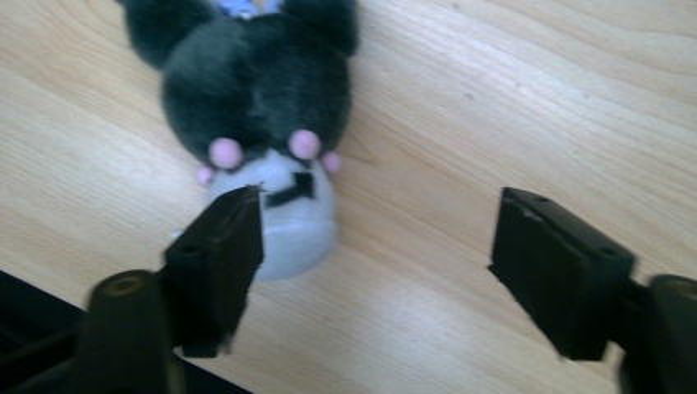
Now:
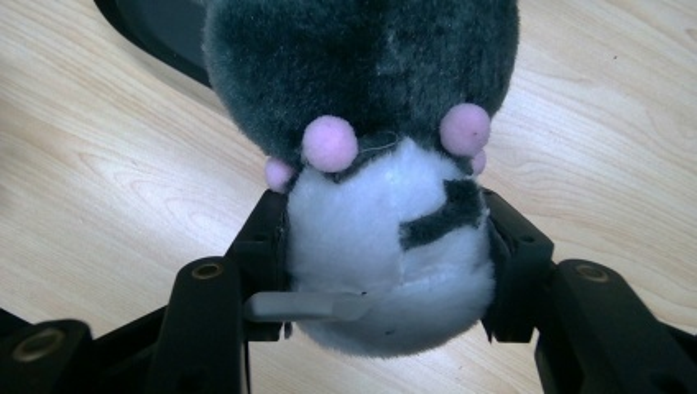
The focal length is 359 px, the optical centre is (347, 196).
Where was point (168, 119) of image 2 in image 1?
out of view
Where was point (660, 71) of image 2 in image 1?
out of view
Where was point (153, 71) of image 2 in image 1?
out of view
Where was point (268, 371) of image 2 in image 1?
hidden
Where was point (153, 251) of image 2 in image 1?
[28, 64]
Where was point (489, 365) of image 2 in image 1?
hidden
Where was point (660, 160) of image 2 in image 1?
out of view
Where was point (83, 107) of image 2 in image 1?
out of view
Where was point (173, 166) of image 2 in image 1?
out of view
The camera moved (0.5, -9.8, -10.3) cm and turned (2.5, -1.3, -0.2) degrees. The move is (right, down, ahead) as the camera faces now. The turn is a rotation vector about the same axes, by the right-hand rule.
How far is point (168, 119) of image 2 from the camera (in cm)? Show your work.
Same point in image 1: out of view, so can't triangulate
Depth by eye ≈ 26.7 cm
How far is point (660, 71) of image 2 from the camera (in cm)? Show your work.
Same point in image 1: out of view, so can't triangulate
Depth by eye ≈ 25.6 cm
